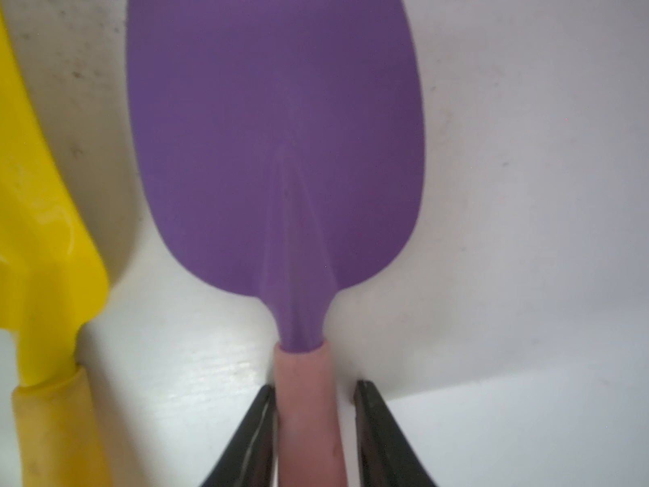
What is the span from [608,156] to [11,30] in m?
0.166

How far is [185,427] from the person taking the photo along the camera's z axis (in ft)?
0.331

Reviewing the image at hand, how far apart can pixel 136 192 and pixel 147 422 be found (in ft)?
0.266

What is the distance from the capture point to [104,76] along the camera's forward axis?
6.9 centimetres

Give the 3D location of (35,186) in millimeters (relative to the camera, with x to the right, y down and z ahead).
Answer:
(-76, -14, 67)

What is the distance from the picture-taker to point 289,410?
74 millimetres

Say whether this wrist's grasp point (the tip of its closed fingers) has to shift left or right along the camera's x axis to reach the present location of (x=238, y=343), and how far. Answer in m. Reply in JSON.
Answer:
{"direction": "left", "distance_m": 0.025}

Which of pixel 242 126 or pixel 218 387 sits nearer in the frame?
pixel 242 126

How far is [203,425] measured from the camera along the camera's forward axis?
0.101m

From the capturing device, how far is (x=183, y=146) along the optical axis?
0.235ft

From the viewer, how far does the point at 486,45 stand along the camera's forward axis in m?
0.075

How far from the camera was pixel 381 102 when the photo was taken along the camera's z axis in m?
0.076

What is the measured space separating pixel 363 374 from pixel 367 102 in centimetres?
8.3

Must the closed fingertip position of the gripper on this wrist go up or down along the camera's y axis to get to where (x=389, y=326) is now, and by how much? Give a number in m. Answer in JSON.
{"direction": "up", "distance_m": 0.024}

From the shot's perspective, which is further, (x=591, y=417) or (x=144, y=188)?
(x=591, y=417)

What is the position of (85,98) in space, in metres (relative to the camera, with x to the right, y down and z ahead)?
(-0.065, -0.037, 0.070)

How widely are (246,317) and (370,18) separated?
3.48 inches

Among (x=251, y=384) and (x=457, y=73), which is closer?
(x=457, y=73)

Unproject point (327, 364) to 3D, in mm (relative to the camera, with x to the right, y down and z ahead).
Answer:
(1, 32, 78)

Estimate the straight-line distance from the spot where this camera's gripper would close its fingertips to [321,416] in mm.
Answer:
22

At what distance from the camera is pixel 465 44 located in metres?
0.074

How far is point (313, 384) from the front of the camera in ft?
0.246

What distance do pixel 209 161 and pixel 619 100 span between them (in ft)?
0.376

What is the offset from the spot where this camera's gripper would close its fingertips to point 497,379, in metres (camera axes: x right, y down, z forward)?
(0.067, -0.005, 0.007)

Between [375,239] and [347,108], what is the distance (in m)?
0.036
